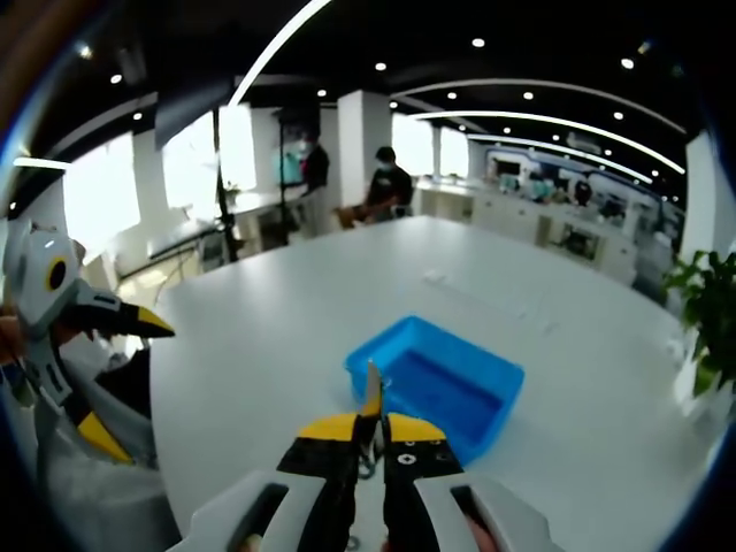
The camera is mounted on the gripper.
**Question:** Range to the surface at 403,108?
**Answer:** 379.5 cm

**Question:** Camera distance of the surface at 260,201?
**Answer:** 220.1 cm

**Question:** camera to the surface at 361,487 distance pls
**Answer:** 17.3 cm

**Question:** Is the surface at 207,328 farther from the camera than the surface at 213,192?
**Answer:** no

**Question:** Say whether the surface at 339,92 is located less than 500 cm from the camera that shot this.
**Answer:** yes

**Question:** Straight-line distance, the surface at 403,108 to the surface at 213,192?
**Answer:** 476.8 cm

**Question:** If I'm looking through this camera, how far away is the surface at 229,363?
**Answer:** 30.6 cm

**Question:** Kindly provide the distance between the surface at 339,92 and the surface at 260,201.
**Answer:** 254.0 cm

